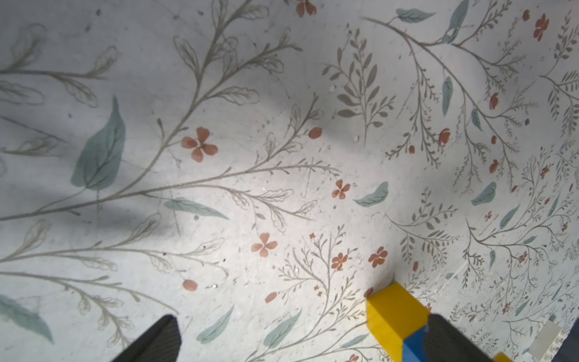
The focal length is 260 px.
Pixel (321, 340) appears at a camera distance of 19 centimeters.
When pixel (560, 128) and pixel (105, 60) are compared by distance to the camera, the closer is pixel (105, 60).
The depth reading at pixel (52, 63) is 9 centimeters.
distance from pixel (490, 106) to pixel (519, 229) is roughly 17 centimeters
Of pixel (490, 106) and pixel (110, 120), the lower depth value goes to pixel (110, 120).
